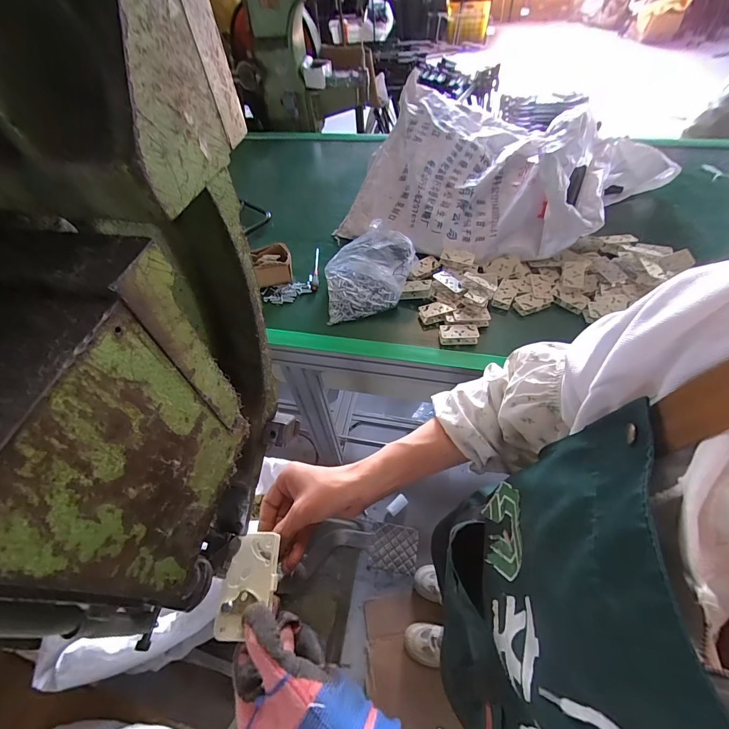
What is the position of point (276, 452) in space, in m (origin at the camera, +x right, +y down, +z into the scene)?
(-0.370, 0.368, 1.477)

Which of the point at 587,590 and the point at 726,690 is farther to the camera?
the point at 587,590

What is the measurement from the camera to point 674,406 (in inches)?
7.40

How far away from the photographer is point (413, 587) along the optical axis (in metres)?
1.20

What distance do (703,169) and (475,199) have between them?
789 millimetres

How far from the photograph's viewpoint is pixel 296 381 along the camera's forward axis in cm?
91.3

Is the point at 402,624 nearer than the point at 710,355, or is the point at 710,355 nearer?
the point at 710,355

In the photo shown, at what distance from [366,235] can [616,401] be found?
74.7cm

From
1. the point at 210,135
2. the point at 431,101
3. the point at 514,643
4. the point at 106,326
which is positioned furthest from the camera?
the point at 431,101

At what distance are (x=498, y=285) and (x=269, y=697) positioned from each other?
809 mm

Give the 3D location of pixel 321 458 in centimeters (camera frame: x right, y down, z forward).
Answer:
(-16.7, 36.4, 136.4)

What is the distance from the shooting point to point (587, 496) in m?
0.21

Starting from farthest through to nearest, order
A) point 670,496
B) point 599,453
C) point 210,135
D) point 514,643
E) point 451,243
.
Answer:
point 451,243 → point 514,643 → point 599,453 → point 670,496 → point 210,135

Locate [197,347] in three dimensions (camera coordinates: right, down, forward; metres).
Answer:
(-0.077, -0.008, 0.161)

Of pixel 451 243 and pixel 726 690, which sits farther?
pixel 451 243

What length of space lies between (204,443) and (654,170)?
4.491ft

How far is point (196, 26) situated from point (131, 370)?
0.436 ft

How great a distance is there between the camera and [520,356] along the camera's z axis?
0.37m

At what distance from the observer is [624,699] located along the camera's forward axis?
0.539 feet

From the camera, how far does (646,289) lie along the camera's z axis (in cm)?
77.1

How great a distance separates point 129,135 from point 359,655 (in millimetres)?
1371

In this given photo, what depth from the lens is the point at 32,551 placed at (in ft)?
0.32

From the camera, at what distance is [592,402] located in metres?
0.23
